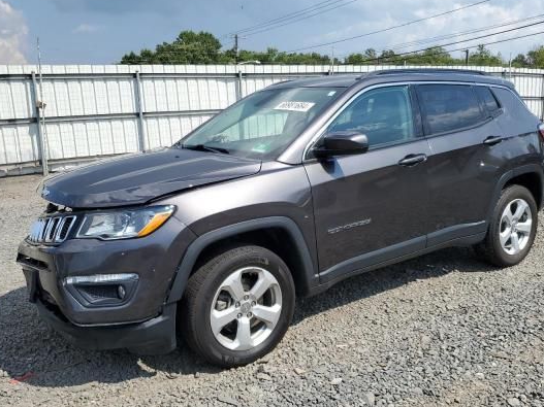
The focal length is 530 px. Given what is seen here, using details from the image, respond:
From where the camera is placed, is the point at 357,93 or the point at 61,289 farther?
the point at 357,93

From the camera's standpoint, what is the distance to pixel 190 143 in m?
4.31

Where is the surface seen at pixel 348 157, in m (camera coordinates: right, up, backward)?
(0.53, 0.32, -3.67)

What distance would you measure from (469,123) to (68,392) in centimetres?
371

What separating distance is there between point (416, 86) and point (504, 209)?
1.44 m

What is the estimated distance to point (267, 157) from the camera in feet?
11.4

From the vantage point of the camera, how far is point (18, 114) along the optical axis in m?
11.7

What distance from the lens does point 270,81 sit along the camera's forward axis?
49.9ft

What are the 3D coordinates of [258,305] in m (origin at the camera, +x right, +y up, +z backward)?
(-0.08, -0.64, -3.27)

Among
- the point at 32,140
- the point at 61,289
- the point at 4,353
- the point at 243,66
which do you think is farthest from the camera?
the point at 243,66

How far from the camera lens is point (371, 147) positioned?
384 centimetres

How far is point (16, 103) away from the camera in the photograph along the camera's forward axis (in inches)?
459

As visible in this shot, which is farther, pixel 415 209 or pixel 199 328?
pixel 415 209

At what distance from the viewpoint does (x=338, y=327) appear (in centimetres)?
381

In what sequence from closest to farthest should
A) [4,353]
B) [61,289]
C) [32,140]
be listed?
[61,289] → [4,353] → [32,140]

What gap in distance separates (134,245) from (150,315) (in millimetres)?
413

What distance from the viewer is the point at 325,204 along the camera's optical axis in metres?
3.49

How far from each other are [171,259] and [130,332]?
1.55ft

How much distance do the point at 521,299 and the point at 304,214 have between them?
2056mm

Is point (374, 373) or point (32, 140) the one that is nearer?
point (374, 373)

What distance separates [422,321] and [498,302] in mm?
741

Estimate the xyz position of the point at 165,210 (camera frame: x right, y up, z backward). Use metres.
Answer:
(-0.59, -0.04, -2.95)

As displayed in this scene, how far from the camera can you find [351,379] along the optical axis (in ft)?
10.2
